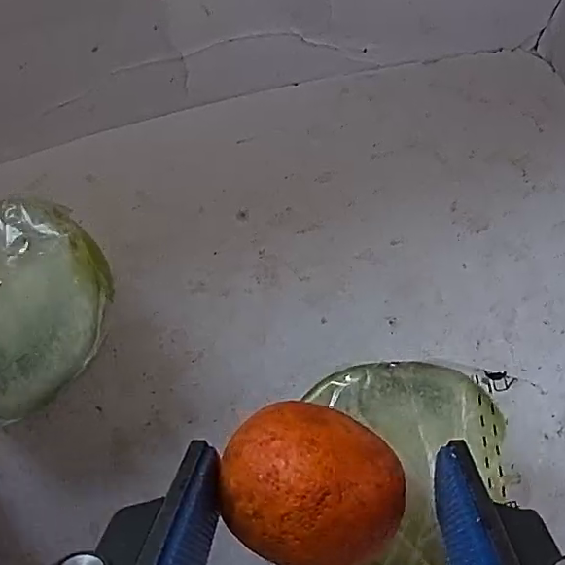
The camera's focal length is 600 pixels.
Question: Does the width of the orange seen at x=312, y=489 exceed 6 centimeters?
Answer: No.

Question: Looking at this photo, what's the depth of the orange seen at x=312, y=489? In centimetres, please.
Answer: Approx. 10.4 centimeters.

